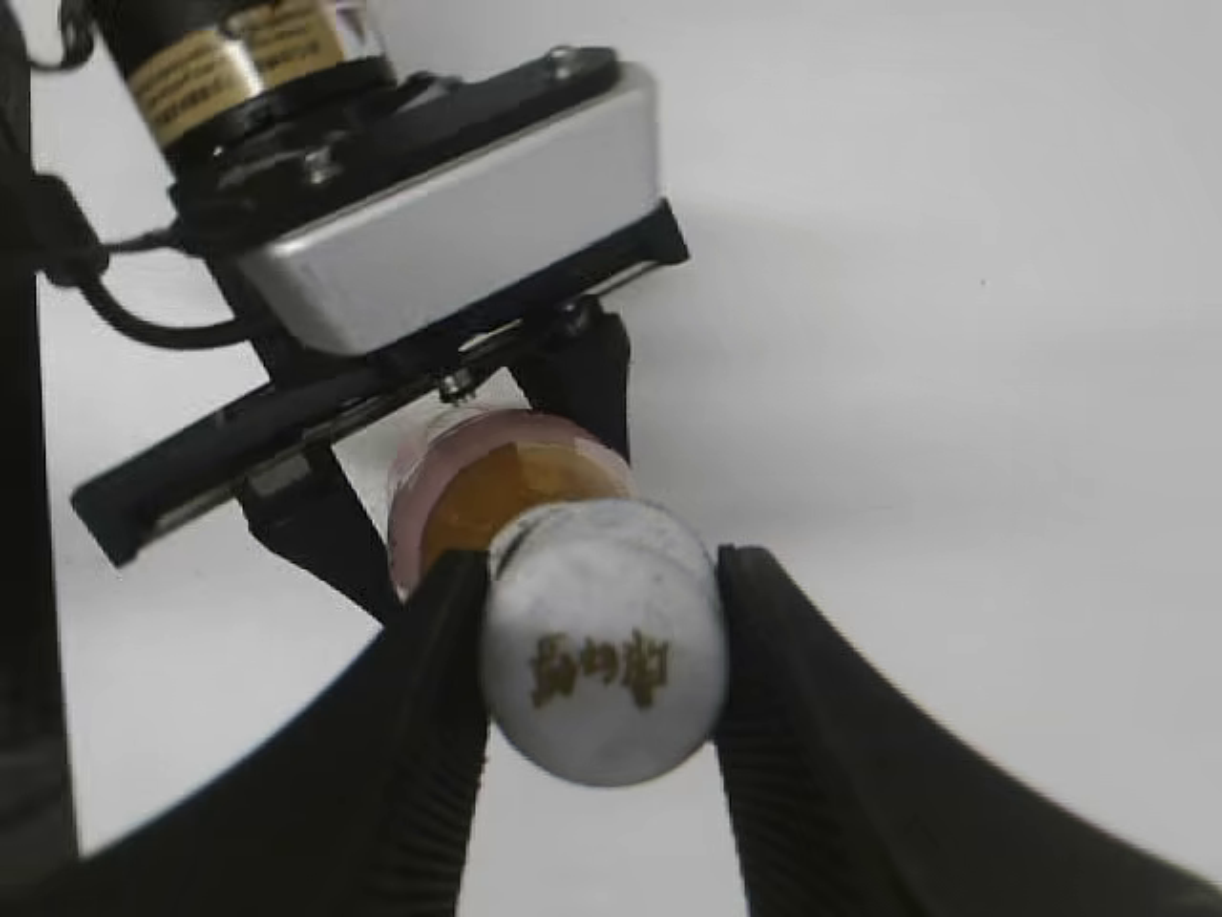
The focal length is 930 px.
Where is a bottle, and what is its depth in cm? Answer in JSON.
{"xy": [501, 484], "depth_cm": 18.8}
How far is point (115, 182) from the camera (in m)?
0.344
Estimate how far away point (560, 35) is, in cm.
38.0
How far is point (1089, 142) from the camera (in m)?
0.428
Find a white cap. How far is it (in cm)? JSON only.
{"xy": [606, 665], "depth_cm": 9.6}
